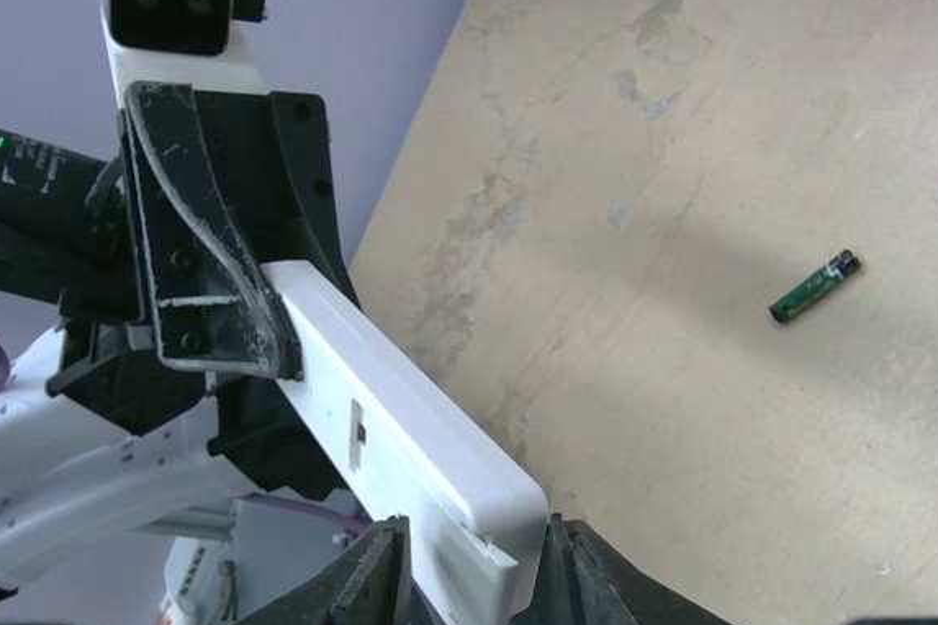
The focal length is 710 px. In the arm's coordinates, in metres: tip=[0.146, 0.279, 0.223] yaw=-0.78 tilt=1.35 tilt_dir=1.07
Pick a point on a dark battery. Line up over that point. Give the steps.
Dark battery: pixel (816, 287)
Spot straight below the gripper: (480, 518)
Error right in the image ≈ -0.006 m, ignoring height (the point only appears right of the landing spot because of the viewpoint)
Error up in the image ≈ 0.137 m
Image right, in the arm's axes = (cos(yaw), sin(yaw)) = (cos(-0.78), sin(-0.78)) = (0.711, -0.703)
Image up, in the arm's axes = (-sin(yaw), cos(yaw)) = (0.703, 0.711)
Move = error right × image right + error up × image up = -0.006 × (0.711, -0.703) + 0.137 × (0.703, 0.711) = (0.092, 0.102) m
Target = tip + move = (0.146, 0.279) + (0.092, 0.102) = (0.238, 0.381) m
Length of the move = √(0.092² + 0.102²) = 0.137 m
Lined up before moving (within 0.02 m)? 0.137 ≥ 0.02, so no
